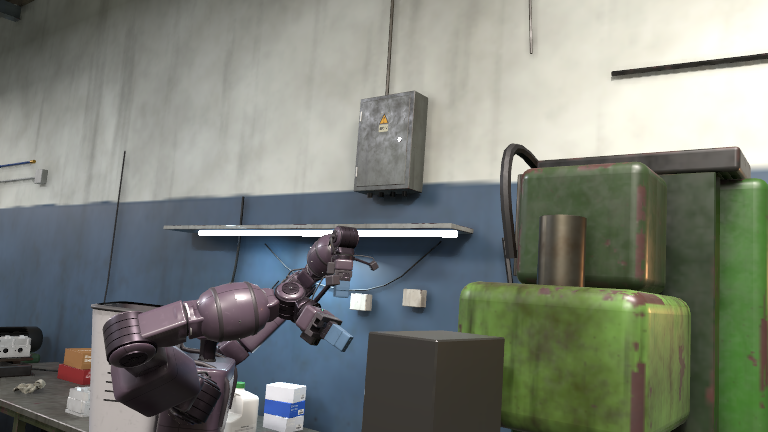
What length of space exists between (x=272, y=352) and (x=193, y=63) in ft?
6.86

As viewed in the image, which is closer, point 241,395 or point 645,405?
point 645,405

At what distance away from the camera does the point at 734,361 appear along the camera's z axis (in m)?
1.43

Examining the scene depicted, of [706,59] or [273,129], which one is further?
[273,129]

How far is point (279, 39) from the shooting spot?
12.089ft

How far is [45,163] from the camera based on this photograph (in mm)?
5297

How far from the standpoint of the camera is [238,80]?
3.87m

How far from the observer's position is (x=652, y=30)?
93.51 inches

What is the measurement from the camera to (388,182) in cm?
287.9

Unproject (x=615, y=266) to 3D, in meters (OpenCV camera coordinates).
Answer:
(0.504, 0.110, 1.332)

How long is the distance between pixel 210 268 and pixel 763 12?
307.6 cm

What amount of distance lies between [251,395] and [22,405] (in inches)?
53.66

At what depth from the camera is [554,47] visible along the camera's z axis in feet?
8.56

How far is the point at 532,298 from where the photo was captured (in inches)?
48.73

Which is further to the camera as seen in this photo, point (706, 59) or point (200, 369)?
point (706, 59)

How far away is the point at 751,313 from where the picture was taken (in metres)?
1.43

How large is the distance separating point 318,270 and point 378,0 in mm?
1844

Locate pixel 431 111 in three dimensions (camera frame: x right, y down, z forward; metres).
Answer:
(0.228, -0.503, 2.945)

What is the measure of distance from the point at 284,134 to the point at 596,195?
8.013 ft

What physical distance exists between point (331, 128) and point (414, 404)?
2.49 metres

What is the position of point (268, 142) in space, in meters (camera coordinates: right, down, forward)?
(-0.682, -0.434, 3.613)

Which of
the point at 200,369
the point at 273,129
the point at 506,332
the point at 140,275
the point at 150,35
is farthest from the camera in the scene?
the point at 150,35

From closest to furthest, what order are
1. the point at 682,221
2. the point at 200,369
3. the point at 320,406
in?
1. the point at 682,221
2. the point at 200,369
3. the point at 320,406
